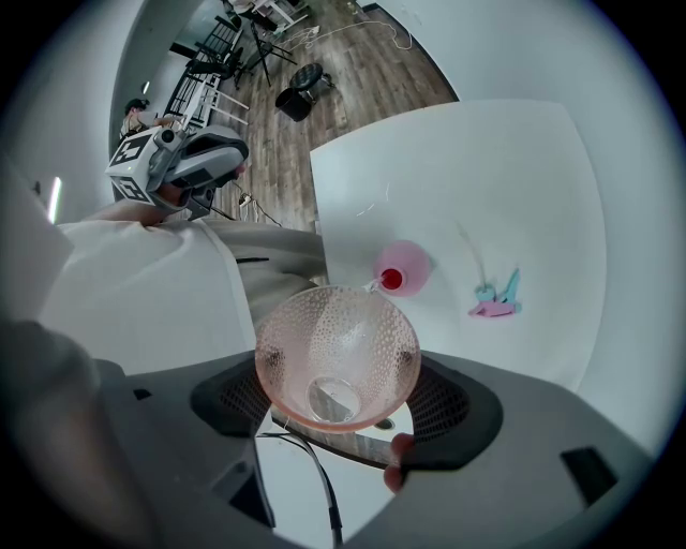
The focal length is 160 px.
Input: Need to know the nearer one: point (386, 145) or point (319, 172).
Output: point (386, 145)
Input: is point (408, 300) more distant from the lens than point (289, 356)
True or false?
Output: true
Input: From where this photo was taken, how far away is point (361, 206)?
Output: approx. 30.9 centimeters
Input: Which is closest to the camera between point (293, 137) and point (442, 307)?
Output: point (442, 307)
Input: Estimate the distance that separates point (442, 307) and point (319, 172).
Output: approx. 38.2 centimeters
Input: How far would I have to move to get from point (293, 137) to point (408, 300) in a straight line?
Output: approx. 178.7 centimeters
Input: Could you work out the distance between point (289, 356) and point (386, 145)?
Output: approx. 37.1 centimeters
